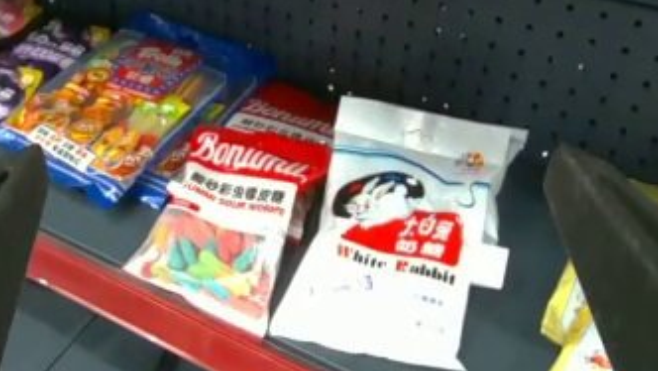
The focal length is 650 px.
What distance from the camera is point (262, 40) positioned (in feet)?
2.248

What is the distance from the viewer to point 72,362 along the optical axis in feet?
2.872

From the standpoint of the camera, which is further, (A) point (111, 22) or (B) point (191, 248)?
(A) point (111, 22)

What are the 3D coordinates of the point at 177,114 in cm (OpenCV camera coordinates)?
(-14.4, -6.7, 60.4)

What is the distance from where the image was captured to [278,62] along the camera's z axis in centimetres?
70.1

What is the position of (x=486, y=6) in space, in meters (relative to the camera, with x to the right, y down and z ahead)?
(0.131, -0.150, 0.571)

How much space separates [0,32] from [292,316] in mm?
502

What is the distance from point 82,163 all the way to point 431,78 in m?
0.336

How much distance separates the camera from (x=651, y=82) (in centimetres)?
55.9

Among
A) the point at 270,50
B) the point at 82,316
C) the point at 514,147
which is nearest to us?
the point at 514,147

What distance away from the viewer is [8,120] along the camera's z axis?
58.7cm

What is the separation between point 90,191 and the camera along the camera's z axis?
541mm

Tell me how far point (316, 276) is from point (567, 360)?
180 millimetres

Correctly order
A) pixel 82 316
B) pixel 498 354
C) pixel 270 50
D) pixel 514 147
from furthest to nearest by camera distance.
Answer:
pixel 82 316
pixel 270 50
pixel 514 147
pixel 498 354

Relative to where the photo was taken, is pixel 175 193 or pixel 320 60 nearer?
pixel 175 193

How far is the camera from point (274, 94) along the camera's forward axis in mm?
674

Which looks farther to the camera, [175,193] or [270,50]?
[270,50]

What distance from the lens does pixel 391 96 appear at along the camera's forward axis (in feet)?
2.218

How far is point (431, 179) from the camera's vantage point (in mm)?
537

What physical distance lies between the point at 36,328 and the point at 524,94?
72.9 cm

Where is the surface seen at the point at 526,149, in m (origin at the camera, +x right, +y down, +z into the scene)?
(0.185, -0.033, 0.650)

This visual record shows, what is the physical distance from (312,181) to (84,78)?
271 millimetres

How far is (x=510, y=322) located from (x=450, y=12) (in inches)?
10.51
